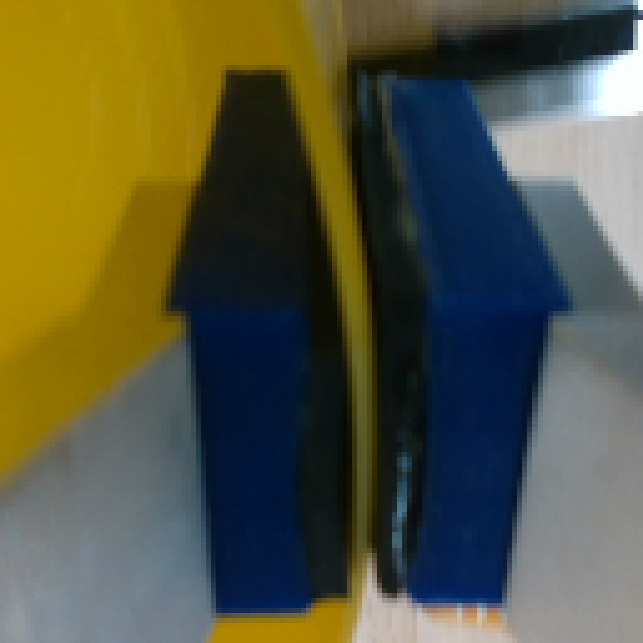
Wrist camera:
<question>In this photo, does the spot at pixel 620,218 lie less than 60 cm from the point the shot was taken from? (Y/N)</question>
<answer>Y</answer>
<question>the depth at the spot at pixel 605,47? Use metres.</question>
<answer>~0.302 m</answer>
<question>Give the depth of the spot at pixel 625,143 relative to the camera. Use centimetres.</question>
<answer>~31.5 cm</answer>
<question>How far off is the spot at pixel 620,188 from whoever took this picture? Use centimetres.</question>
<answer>~32.2 cm</answer>
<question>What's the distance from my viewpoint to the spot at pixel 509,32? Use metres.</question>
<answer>~0.306 m</answer>
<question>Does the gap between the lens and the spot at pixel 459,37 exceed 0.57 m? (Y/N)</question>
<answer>N</answer>
